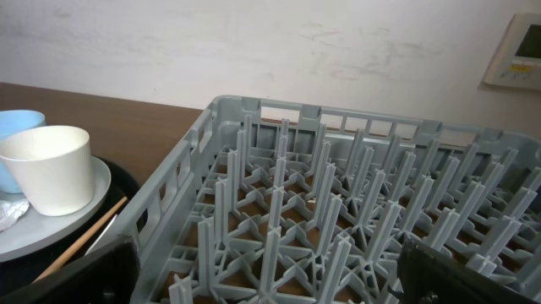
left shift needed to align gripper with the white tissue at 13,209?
yes

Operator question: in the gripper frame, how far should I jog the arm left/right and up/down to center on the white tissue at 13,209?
left 0.295 m / down 0.121 m

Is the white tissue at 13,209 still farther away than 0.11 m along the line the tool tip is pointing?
yes

